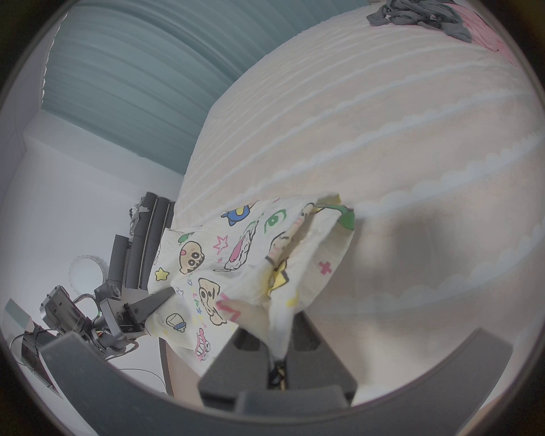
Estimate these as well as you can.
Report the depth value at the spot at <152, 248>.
141.5 cm or so.
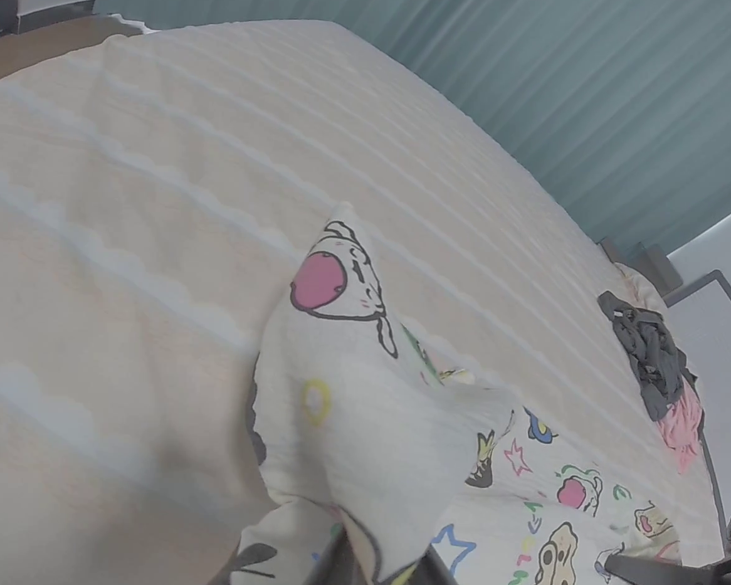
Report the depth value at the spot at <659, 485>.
36.7 cm or so.
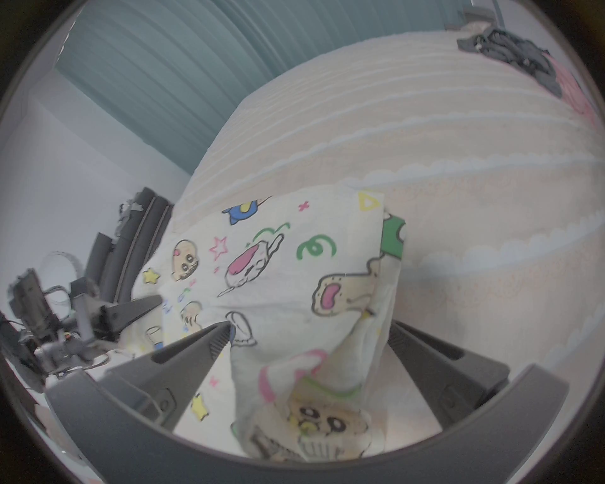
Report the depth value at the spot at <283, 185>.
18.1 cm or so.
